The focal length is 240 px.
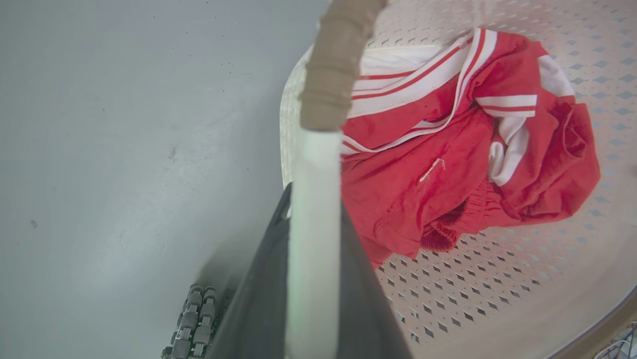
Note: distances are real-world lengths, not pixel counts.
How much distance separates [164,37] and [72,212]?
32.4 centimetres

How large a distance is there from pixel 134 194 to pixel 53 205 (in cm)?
12.7

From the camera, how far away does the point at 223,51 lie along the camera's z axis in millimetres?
395

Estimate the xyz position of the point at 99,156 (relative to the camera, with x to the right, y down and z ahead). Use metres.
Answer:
(-0.353, -0.025, 0.381)

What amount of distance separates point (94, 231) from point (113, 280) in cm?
9.7

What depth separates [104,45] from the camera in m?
0.357

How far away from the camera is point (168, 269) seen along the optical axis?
17.23 inches

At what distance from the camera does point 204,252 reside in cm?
44.8

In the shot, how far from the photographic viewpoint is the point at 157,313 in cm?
44.4

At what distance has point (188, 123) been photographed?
40.3 cm

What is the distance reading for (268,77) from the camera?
412mm

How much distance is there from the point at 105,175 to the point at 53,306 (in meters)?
0.264

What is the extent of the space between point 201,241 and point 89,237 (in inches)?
7.11

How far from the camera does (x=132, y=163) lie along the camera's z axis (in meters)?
0.393

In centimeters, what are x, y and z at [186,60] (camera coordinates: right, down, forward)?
(-21.2, -18.0, 38.8)

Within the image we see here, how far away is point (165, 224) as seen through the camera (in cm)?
42.3

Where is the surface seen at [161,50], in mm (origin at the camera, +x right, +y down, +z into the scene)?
(-247, -192, 377)

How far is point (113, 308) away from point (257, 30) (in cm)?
55.6
